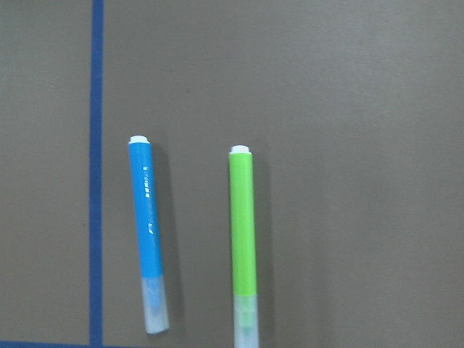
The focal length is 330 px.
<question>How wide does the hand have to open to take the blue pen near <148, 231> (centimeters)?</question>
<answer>1.4</answer>
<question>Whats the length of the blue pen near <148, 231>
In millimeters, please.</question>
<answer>136</answer>
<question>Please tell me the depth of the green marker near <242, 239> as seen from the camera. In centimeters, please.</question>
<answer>21.9</answer>
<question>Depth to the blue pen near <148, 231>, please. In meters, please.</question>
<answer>0.229</answer>
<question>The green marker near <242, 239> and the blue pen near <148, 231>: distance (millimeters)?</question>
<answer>65</answer>
